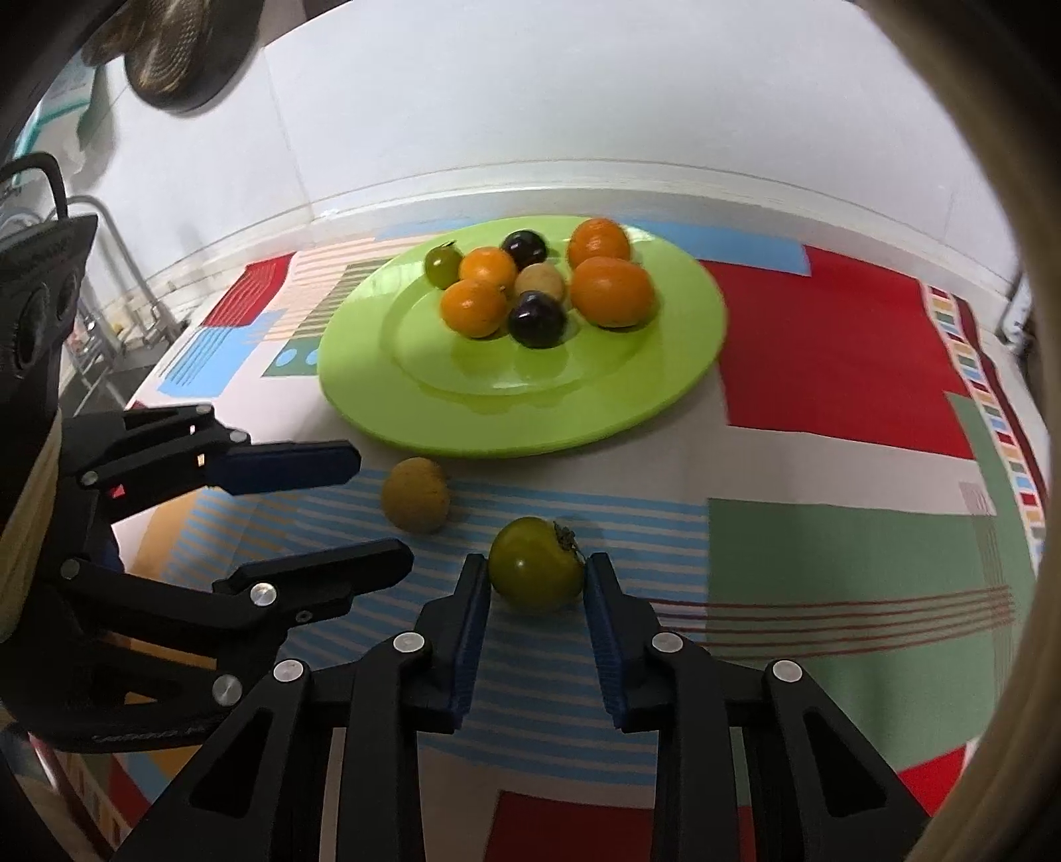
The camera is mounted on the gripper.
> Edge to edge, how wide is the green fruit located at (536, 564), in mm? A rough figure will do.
27 millimetres
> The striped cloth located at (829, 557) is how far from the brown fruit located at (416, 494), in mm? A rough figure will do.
152 millimetres
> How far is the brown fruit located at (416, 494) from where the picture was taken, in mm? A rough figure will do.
133 millimetres
